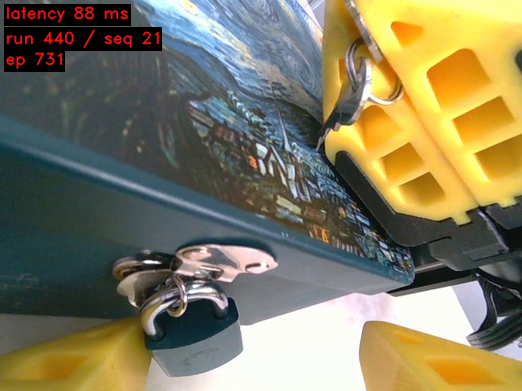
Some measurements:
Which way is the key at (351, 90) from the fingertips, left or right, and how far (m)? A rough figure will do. right: 0.02
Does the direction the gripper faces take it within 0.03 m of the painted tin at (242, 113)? no
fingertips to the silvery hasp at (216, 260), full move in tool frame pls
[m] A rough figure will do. left: 0.01; up: 0.04; back: 0.02
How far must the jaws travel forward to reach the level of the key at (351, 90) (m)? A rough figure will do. 0.01
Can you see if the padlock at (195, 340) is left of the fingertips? yes
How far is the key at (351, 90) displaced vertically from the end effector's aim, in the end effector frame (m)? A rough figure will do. up: 0.06
